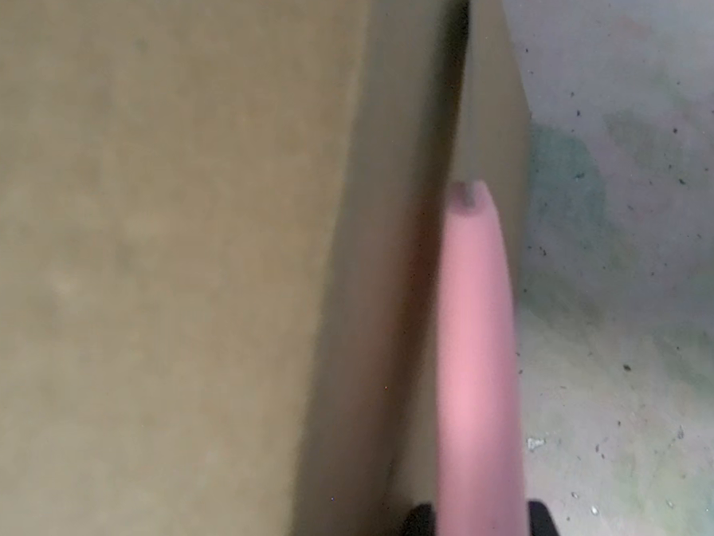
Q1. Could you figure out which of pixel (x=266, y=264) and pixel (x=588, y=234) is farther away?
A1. pixel (x=588, y=234)

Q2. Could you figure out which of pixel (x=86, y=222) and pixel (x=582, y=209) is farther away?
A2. pixel (x=582, y=209)

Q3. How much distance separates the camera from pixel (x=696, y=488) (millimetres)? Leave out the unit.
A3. 185

